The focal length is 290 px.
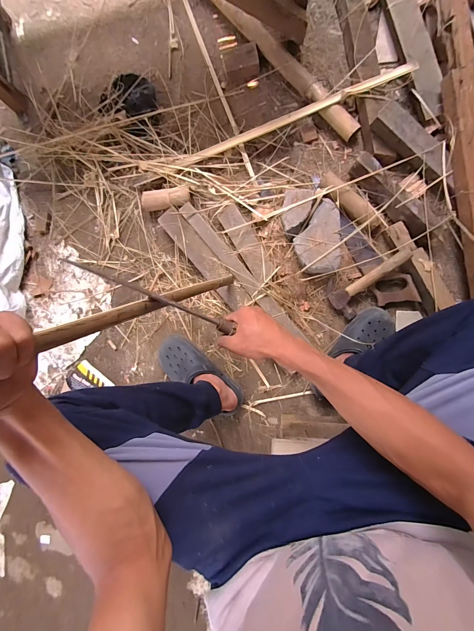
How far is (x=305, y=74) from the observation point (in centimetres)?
76.2

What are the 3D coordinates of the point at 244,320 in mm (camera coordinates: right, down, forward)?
(11, 8, 434)

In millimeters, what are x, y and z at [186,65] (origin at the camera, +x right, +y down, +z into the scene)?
(-150, -728, 835)

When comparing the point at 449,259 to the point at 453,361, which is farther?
the point at 449,259

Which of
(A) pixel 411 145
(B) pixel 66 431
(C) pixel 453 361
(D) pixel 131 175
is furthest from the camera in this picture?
(D) pixel 131 175

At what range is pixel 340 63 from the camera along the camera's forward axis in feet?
2.625

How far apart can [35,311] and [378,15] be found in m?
1.289

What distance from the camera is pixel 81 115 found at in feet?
2.777

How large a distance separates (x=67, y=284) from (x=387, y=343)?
34.41 inches

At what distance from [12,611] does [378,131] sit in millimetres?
1712

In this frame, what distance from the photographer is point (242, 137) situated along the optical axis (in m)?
0.810

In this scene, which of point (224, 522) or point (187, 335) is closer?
point (224, 522)

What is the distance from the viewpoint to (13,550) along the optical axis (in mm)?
845

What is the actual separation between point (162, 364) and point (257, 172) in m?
0.612

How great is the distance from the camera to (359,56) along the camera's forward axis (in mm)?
756

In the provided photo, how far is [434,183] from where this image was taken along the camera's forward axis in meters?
0.731

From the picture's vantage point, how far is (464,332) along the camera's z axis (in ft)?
1.348

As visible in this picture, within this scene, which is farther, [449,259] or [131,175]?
[131,175]

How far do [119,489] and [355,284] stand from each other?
67.3 centimetres

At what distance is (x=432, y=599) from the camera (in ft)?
0.782

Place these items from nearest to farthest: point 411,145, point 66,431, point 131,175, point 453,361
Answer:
point 66,431
point 453,361
point 411,145
point 131,175

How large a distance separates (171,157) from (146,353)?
571 millimetres

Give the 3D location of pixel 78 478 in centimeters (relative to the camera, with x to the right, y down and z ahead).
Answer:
(-16.4, 16.8, 29.4)
